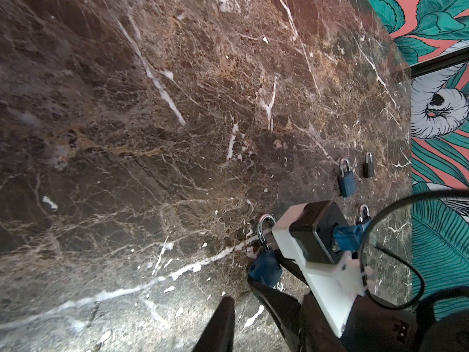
**In the camera view, which side of the blue padlock seen at <345, 180>, right or left, faces away from the gripper?**
right

**The blue padlock seen at <345, 180> would end up on which side, left or right, if the picture were turned through 180°?**
left

